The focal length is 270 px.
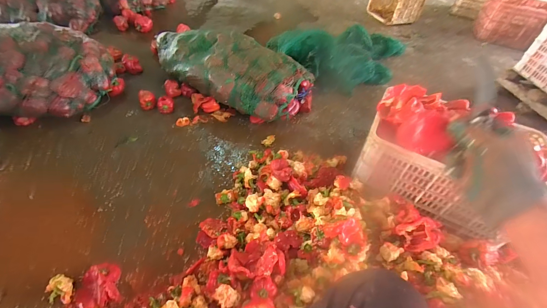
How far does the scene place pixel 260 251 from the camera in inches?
30.13

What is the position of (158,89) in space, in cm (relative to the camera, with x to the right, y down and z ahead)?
(-57.8, -32.6, 134.7)

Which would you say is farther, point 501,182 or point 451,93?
point 451,93

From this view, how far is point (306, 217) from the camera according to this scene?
0.843 meters

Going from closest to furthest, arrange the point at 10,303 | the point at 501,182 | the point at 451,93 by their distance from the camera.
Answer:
1. the point at 501,182
2. the point at 10,303
3. the point at 451,93

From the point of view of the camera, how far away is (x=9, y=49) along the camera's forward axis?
1084mm

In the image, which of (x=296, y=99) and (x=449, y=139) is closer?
(x=449, y=139)

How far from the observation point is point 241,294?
701 mm

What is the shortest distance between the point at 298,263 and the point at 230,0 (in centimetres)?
241.9

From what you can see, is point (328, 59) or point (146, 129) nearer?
point (146, 129)

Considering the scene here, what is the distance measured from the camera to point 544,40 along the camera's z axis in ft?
4.516

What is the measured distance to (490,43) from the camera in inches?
82.29

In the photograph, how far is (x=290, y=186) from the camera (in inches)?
37.34

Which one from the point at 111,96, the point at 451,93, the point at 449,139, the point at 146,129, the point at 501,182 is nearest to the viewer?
the point at 501,182

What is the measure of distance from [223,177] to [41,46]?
0.943 meters

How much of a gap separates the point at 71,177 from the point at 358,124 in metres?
1.195

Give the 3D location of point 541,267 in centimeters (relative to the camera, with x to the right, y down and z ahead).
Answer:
(31.2, 13.3, 31.6)

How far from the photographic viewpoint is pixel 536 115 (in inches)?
55.46

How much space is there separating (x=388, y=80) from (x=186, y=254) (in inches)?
55.25

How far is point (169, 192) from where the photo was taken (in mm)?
948

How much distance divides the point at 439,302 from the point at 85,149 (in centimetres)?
128.3

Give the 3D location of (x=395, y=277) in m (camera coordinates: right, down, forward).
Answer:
(0.171, 0.172, 0.374)

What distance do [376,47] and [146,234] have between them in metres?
1.647
